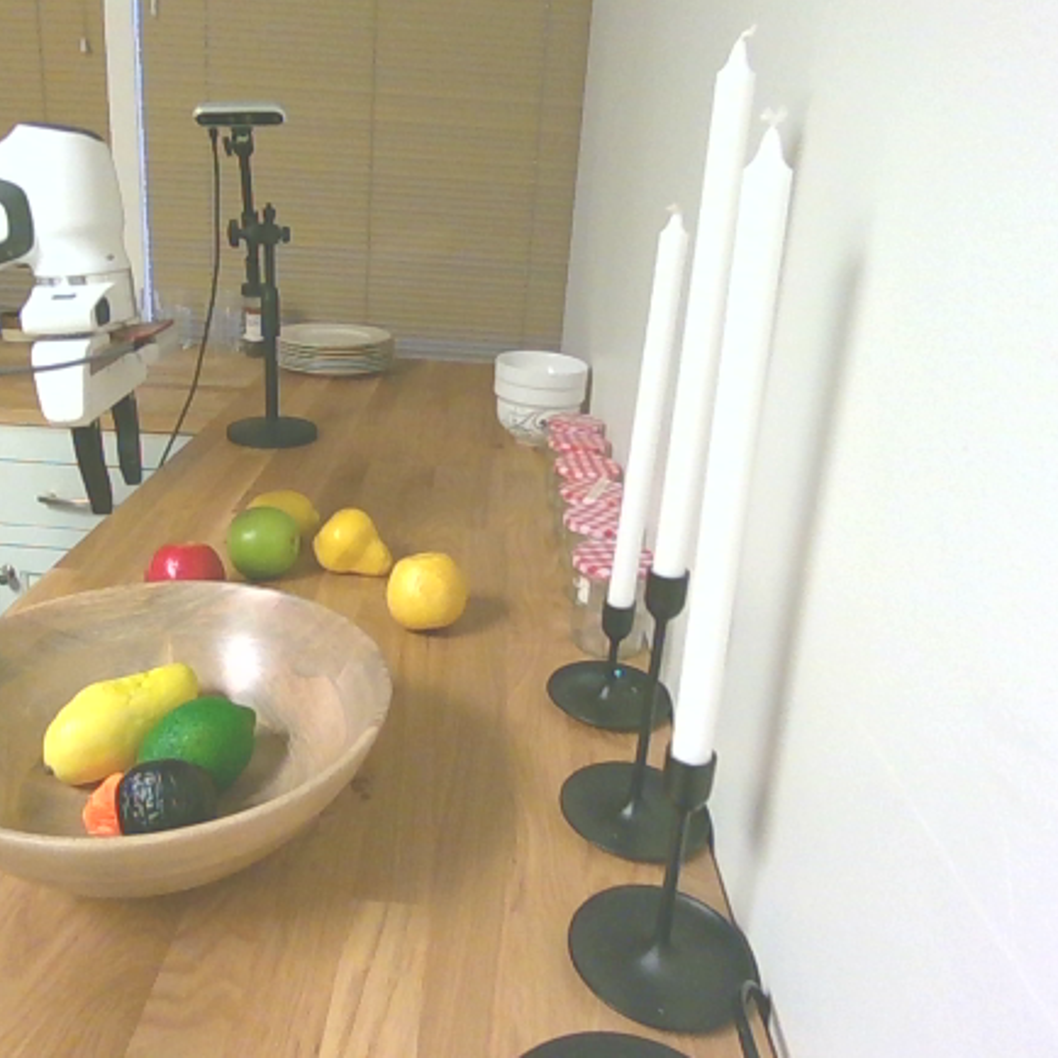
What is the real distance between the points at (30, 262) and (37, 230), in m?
0.033
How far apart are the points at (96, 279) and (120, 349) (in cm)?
9.4
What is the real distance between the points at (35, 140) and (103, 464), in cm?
28.3
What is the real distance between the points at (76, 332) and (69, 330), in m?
0.006
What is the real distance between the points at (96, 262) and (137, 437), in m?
0.198
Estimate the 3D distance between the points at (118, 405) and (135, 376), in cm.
3.4
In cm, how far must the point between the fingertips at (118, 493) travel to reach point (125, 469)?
4.2
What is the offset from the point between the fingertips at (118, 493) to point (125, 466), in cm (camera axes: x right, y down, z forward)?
-0.3, -2.7, 3.4
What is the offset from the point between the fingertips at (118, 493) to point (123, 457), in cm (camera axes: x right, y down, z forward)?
-0.5, -3.6, 3.1
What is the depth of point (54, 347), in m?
0.803
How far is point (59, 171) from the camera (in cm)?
80.9
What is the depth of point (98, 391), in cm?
84.9
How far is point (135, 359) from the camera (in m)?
0.950
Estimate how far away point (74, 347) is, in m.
0.802
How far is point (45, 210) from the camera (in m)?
0.816
